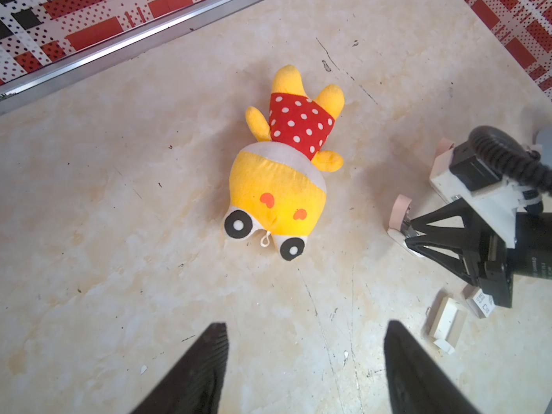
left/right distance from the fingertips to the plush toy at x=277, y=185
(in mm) left: 26
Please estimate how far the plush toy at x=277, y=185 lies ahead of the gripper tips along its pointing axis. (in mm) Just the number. 187
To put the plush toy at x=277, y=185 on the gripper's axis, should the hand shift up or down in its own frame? down
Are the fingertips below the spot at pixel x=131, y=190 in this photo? yes
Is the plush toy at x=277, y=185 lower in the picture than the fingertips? no
